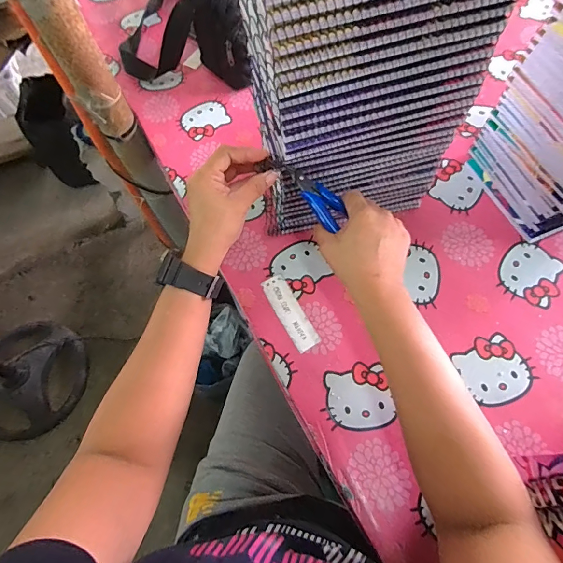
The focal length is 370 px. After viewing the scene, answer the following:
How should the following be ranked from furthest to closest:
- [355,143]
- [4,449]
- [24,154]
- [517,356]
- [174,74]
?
1. [24,154]
2. [4,449]
3. [174,74]
4. [517,356]
5. [355,143]

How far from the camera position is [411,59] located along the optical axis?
1.008 feet

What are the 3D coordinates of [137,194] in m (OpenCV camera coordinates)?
(-0.295, -0.178, 0.754)

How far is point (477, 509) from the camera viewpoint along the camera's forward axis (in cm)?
27.7

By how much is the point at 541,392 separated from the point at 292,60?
42.7cm

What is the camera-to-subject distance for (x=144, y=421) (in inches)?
13.27

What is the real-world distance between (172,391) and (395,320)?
220mm

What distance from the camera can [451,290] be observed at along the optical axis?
46.8cm

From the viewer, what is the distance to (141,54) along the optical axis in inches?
27.26

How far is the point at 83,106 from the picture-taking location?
1.819 ft

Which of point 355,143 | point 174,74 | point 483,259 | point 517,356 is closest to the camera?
point 355,143

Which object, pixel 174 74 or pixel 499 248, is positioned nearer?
pixel 499 248

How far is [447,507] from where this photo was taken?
29.1 centimetres

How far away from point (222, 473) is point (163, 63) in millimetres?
646

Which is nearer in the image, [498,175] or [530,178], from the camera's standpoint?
[530,178]

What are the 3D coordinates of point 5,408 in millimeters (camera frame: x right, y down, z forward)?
(-961, 442, 1281)

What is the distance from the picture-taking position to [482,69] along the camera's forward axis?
334mm

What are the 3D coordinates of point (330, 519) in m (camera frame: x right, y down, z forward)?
(0.062, 0.296, 0.459)

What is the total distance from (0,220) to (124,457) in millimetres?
1689

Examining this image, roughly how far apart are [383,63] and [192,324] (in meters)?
0.287

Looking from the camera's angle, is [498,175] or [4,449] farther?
[4,449]

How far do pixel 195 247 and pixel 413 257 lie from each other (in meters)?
0.293

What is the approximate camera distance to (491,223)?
501 millimetres
